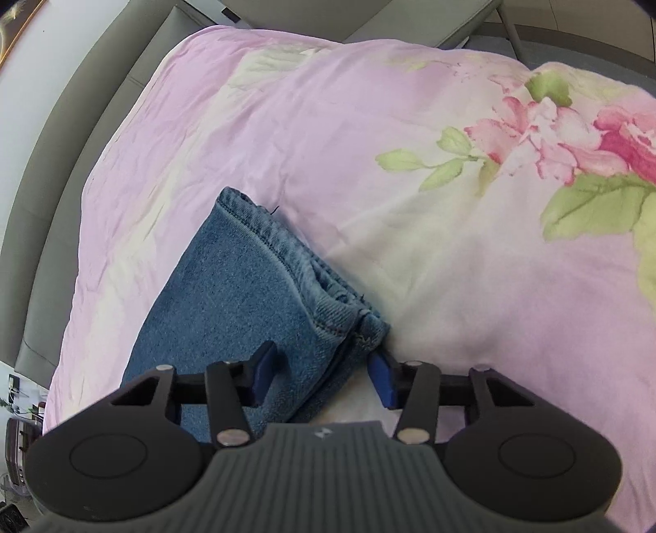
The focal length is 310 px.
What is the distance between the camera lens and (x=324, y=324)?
4.82 inches

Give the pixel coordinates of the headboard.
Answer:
(82, 135)

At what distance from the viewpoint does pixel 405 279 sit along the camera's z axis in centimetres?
14.1

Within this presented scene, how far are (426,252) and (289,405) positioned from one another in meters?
0.093

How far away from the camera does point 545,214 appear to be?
9.6cm

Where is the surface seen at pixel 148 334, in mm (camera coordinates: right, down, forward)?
(-151, 50, 220)

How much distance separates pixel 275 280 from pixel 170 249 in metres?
0.237

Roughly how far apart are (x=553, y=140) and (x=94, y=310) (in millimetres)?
816

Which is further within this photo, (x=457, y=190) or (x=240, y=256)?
(x=240, y=256)

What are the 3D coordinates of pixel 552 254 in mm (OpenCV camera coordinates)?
(84, -8, 91)

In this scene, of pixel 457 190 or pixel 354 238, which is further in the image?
pixel 354 238

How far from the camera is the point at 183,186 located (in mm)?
332

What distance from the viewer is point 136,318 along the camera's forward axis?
1.178 ft

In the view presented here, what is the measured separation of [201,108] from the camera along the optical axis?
1.562 feet

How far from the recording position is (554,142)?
10.0 cm

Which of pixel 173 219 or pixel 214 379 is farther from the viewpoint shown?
pixel 173 219

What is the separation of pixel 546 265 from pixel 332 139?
0.170 meters

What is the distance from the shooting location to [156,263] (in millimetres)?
355
